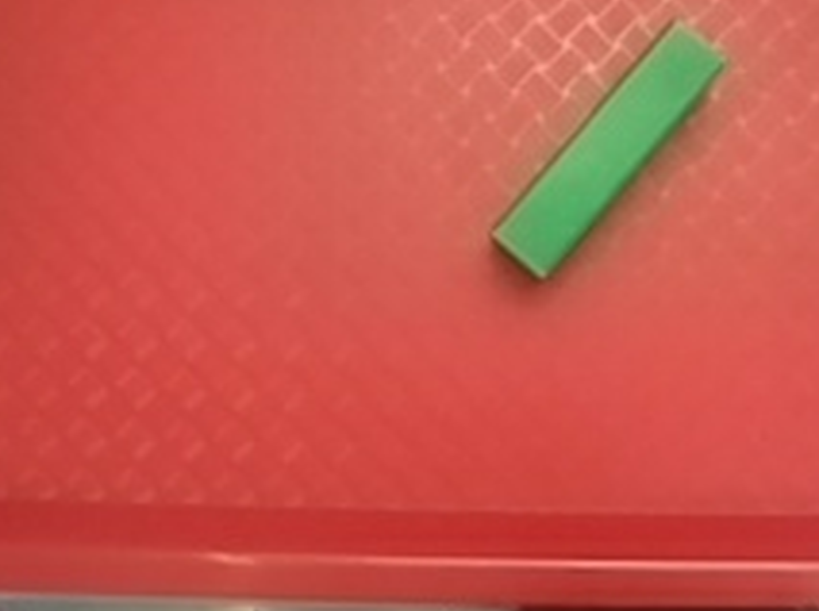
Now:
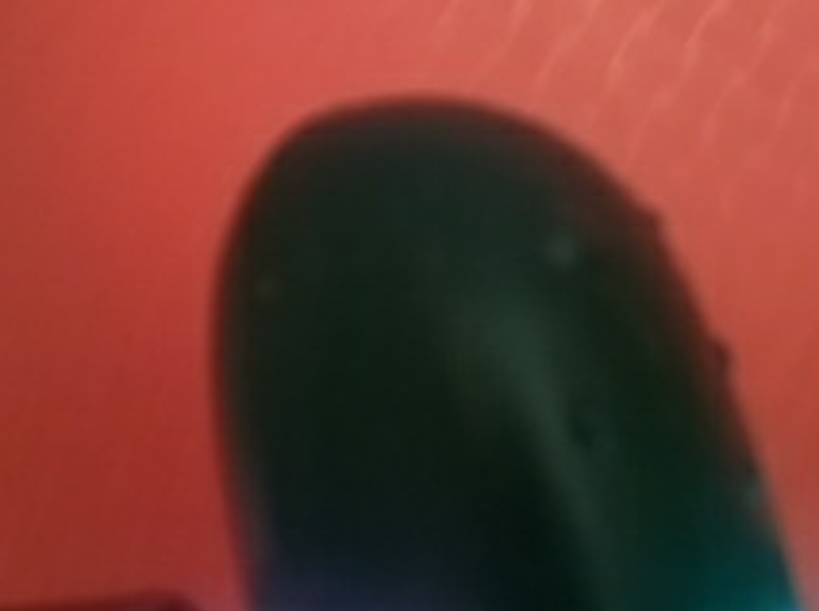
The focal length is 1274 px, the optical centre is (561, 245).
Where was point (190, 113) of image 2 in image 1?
out of view
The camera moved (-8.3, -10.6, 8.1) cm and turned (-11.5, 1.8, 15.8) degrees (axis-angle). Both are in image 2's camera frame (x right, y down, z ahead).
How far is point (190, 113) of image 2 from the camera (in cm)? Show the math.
Same point in image 1: out of view, so can't triangulate
Estimated depth ≈ 17.2 cm
